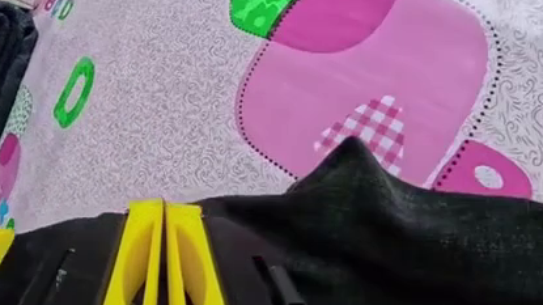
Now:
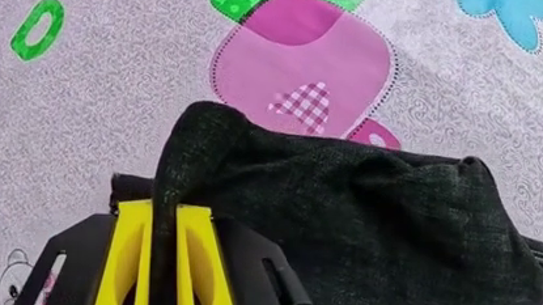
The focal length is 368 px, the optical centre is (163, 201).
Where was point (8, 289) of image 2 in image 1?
out of view
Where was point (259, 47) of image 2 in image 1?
[294, 64]
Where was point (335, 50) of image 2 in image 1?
[401, 43]
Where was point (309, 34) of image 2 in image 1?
[359, 30]
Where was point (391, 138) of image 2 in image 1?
[511, 167]
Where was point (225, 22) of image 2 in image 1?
[250, 42]
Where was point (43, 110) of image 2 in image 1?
[75, 182]
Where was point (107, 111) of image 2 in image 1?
[130, 179]
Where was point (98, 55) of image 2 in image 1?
[122, 113]
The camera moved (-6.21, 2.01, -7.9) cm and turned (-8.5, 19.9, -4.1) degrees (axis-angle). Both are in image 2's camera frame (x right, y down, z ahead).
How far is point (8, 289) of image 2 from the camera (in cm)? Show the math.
Match in image 1: out of view, so can't triangulate
Depth by eye ≈ 34.3 cm
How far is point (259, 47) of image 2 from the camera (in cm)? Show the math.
Match in image 1: (294, 64)
Lens distortion: too large to triangulate
Depth by eye ≈ 26.5 cm
